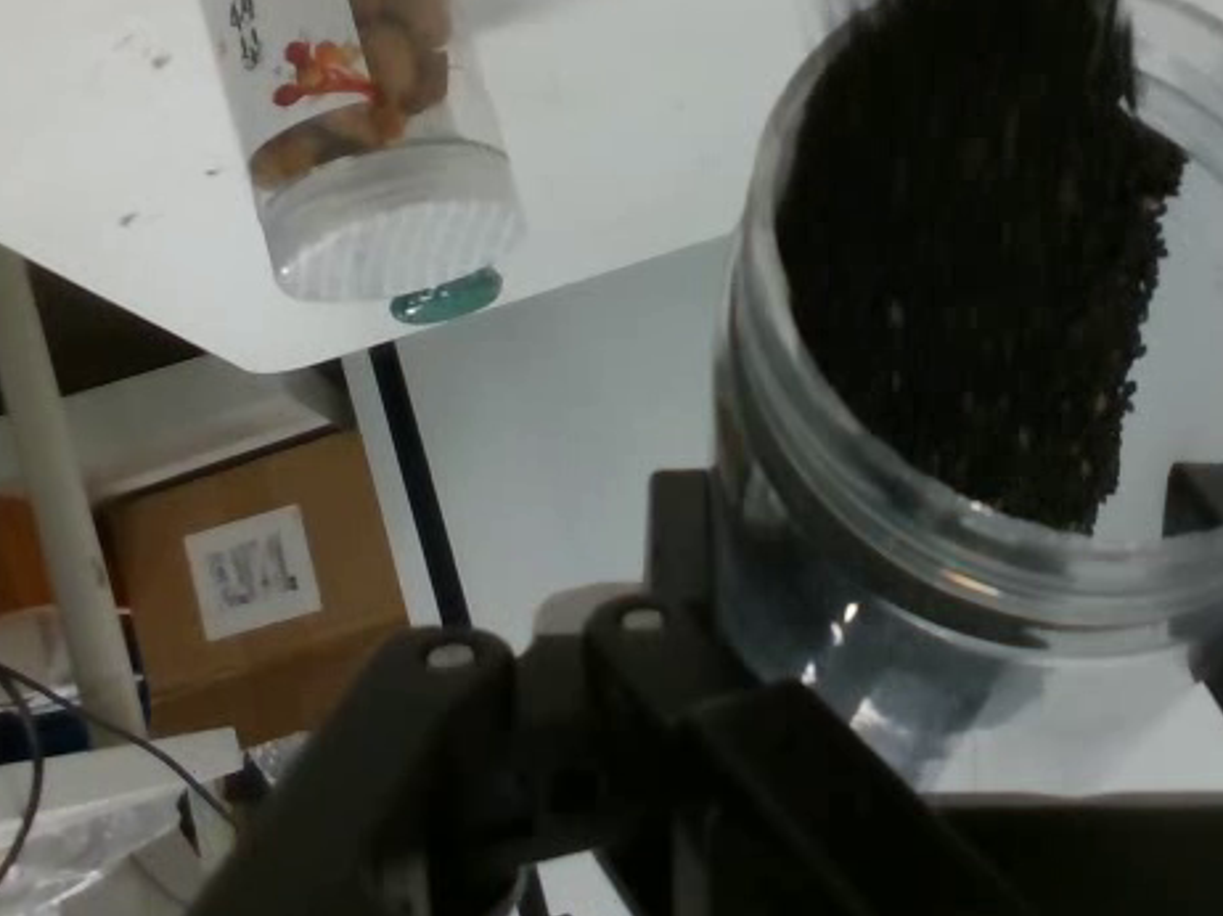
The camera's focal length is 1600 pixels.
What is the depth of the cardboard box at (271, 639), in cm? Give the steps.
Actual size ≈ 24.1 cm
Edges: (229, 470), (294, 732)
Size in pixels = √((294 − 229)² + (732 − 470)²) = 270 px
Depth = focal length × actual size / size in pixels = 1600 × 24.1 / 270 = 142.8 cm
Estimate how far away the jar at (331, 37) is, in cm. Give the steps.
Actual size ≈ 5.9 cm
Edges: (221, 68), (450, 5)
Size in pixels = √((450 − 221)² + (68 − 5)²) = 238 px
Depth = focal length × actual size / size in pixels = 1600 × 5.9 / 238 = 39.7 cm
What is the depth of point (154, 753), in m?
1.14
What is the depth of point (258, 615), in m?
1.44
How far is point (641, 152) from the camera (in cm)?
74.3
